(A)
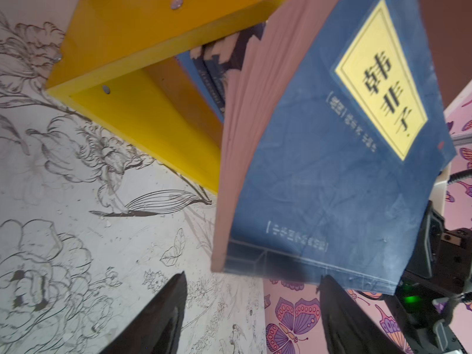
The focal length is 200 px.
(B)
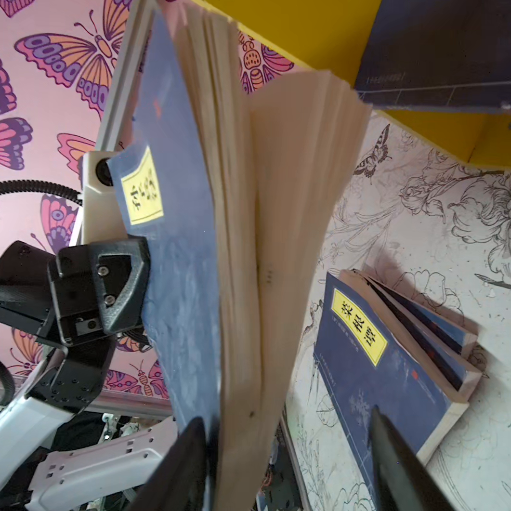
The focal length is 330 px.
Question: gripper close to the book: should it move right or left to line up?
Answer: right

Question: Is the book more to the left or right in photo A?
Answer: right

